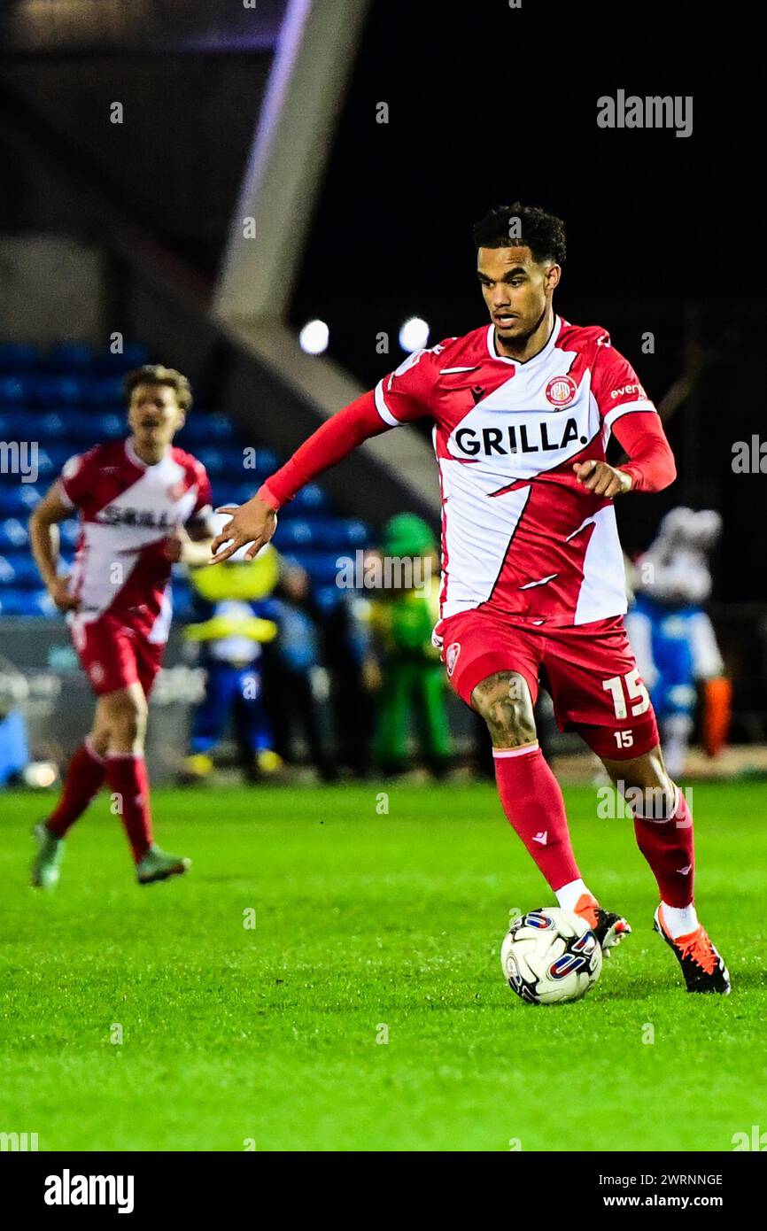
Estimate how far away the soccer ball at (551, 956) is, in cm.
539.1
